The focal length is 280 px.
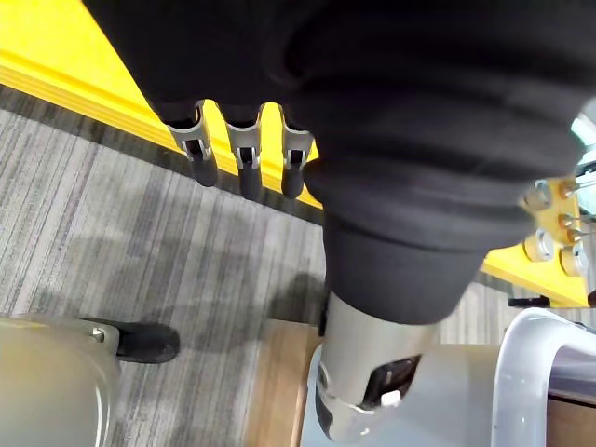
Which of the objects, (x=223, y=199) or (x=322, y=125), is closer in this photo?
(x=322, y=125)

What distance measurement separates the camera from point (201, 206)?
0.603 meters

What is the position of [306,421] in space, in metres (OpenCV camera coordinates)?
(0.005, 0.312, 0.466)

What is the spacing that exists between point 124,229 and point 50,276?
5.13 inches

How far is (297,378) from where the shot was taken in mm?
529

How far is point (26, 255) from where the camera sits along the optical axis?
18.32 inches

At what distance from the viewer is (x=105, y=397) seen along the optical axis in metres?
0.193

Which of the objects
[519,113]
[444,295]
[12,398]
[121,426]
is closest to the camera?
[519,113]

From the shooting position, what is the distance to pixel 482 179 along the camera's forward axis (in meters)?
0.056

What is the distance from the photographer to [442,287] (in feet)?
0.226

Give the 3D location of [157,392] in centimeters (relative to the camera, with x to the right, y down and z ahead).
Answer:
(-25.9, 28.5, 50.5)

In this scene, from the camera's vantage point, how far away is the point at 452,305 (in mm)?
77

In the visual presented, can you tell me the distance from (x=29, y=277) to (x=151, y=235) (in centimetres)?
18.9

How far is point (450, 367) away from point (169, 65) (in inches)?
11.76

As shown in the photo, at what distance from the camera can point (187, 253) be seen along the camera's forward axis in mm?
577

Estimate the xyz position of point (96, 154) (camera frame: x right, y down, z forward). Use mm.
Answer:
(-392, -148, 537)

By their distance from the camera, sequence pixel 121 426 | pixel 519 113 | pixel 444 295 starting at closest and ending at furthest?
pixel 519 113 < pixel 444 295 < pixel 121 426

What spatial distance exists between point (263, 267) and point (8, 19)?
52.0 centimetres

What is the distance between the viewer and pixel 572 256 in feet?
2.520

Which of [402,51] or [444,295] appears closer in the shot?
[402,51]

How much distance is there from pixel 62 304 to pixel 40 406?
1.410 feet

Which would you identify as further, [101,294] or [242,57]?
[101,294]

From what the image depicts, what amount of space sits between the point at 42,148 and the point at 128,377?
432 millimetres
